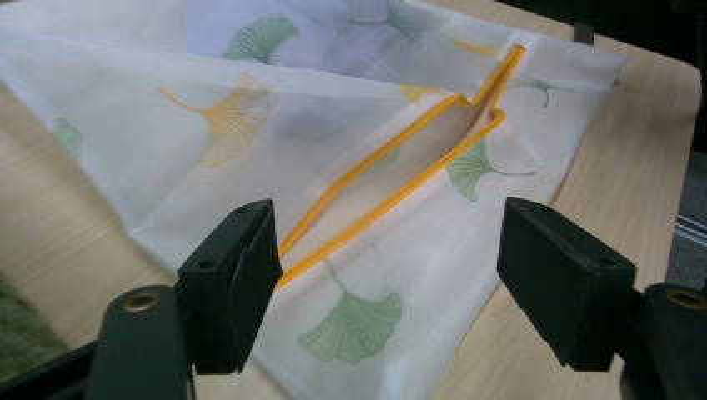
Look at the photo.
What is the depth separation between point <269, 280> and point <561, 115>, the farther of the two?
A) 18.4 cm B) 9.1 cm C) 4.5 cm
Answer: A
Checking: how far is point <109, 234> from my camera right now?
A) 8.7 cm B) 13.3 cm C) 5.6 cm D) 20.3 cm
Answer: D
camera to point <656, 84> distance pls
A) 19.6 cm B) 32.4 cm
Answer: B
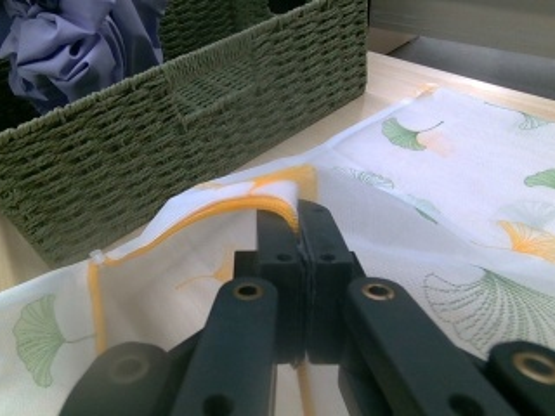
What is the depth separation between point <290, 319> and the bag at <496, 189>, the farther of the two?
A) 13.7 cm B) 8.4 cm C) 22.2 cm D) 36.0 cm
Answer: C
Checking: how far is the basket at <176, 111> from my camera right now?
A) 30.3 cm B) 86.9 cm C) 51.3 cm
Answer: A
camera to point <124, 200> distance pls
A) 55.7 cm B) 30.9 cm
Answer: B
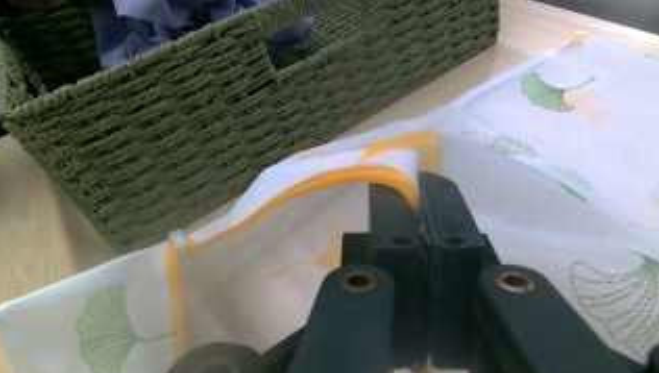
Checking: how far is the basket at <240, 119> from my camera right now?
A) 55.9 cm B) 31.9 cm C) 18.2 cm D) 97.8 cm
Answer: B
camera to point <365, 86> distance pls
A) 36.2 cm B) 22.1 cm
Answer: A
